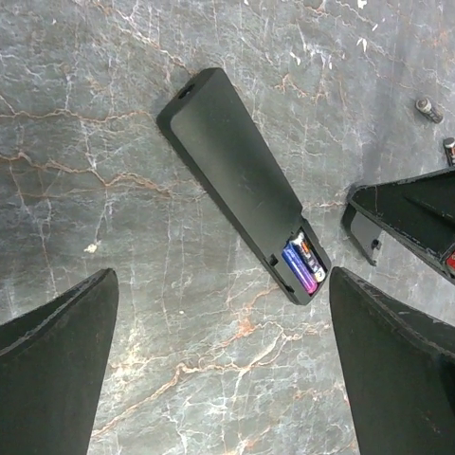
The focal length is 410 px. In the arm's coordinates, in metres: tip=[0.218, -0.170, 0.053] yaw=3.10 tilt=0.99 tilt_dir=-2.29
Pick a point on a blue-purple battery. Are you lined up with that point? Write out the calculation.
Blue-purple battery: pixel (293, 260)
Where the gripper would land, going straight down: (153, 258)
Offset right in the image ≈ 0.087 m
Offset up in the image ≈ -0.013 m
Image right, in the arm's axes = (cos(yaw), sin(yaw)) = (cos(3.10), sin(3.10)) = (-0.999, 0.042)
Image up, in the arm's axes = (-sin(yaw), cos(yaw)) = (-0.042, -0.999)
Move = offset right * image right + offset up * image up = 0.087 * (-0.999, 0.042) + (-0.013) * (-0.042, -0.999) = (-0.086, 0.017) m
Target = tip + move = (0.218, -0.170) + (-0.086, 0.017) = (0.132, -0.153) m
Length of the move = sqrt((-0.086)^2 + 0.017^2) = 0.088 m
Lined up (within 0.02 m)? 0.088 >= 0.02, so no
